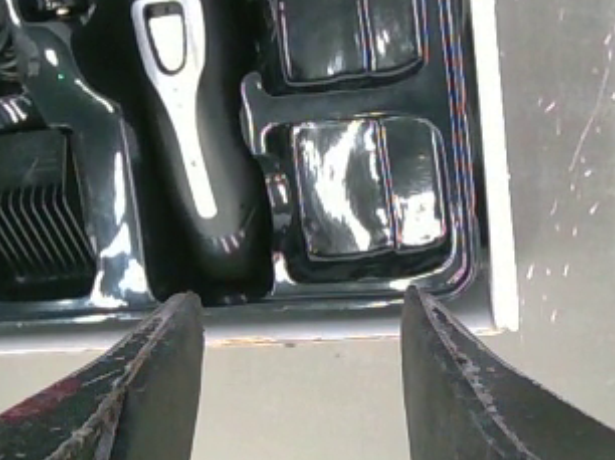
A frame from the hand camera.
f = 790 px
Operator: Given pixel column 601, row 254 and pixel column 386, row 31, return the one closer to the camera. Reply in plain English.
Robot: Pixel column 386, row 31 is the nearer one.
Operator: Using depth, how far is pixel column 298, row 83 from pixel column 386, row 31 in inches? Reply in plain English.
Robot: It's about 1.3 inches.
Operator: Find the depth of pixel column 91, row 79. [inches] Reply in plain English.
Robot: About 10.4 inches.
